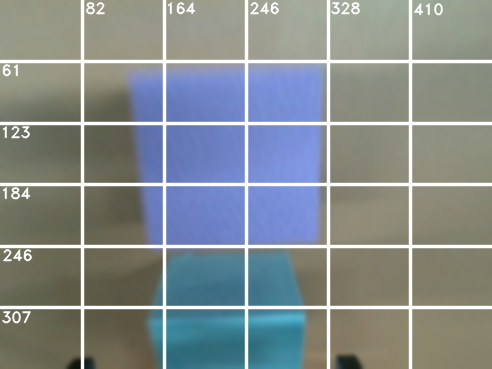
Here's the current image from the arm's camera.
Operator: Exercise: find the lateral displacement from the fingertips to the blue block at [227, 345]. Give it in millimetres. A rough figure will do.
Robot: Best guess: 5 millimeters right.
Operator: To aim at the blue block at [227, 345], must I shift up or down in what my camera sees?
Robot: Looks like up.
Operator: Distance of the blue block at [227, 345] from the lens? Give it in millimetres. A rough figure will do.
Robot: The depth is 155 millimeters.
